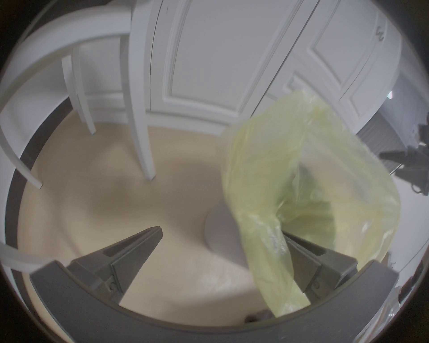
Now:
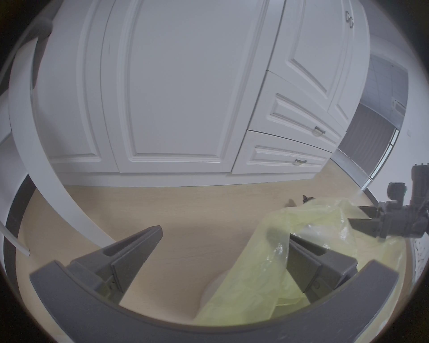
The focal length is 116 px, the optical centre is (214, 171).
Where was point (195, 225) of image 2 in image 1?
[208, 161]
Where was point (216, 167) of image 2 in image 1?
[233, 120]
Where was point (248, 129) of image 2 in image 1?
[265, 94]
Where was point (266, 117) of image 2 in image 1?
[282, 88]
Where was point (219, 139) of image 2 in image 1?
[241, 96]
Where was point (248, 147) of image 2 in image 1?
[262, 109]
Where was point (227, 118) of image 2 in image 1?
[251, 80]
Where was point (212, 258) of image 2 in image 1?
[217, 188]
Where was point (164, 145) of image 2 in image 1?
[196, 91]
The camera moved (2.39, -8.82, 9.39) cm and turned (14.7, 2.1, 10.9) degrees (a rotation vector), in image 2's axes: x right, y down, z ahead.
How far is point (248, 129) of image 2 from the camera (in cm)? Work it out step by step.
In image 1: (265, 94)
Lens distortion: too large to triangulate
Estimated depth ≈ 34.5 cm
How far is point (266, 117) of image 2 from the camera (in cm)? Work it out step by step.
In image 1: (282, 88)
Lens distortion: too large to triangulate
Estimated depth ≈ 32.3 cm
